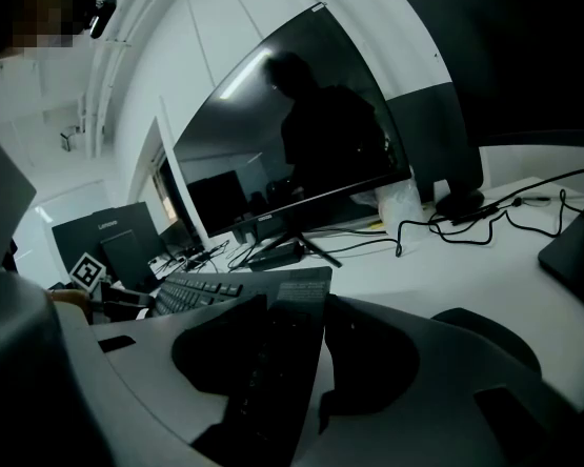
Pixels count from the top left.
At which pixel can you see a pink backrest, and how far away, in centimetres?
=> No pink backrest in view
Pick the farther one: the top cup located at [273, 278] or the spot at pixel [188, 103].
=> Not in this picture
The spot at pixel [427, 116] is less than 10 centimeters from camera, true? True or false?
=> False
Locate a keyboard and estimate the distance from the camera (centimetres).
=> [287, 316], 10.3 centimeters
